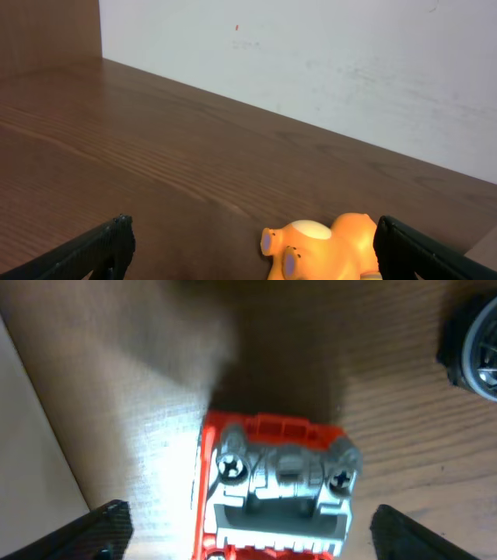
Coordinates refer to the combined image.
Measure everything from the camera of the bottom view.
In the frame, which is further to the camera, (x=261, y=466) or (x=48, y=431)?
(x=48, y=431)

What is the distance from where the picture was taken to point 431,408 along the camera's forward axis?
0.505 ft

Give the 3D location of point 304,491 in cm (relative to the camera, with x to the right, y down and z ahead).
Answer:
(2.0, 2.5, 10.0)

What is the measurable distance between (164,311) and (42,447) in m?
0.090

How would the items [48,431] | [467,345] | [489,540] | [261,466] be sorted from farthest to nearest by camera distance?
[489,540]
[48,431]
[467,345]
[261,466]

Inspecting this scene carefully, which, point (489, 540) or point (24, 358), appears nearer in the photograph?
point (24, 358)

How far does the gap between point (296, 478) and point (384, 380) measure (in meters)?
0.084

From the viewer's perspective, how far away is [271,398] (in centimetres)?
14.9

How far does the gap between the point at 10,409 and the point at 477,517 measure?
26.7cm

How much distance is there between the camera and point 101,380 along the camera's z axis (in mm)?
143

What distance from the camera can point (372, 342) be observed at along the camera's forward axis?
5.58 inches

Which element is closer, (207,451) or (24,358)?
(207,451)

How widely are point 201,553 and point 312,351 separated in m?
0.106

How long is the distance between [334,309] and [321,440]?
0.066 meters

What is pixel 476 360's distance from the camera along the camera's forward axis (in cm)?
12.4

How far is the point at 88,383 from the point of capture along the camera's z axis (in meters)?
0.144

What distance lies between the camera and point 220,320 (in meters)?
0.136

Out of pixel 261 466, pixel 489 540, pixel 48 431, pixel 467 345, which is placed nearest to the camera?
pixel 261 466

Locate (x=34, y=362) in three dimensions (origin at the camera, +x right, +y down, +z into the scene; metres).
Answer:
(-0.106, -0.029, 0.139)

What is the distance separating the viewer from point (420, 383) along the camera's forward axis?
0.490 feet

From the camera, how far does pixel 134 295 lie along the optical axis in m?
0.131

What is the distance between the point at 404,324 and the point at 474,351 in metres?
0.032

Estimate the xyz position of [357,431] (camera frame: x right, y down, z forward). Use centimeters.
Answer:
(6.1, 0.6, 15.7)
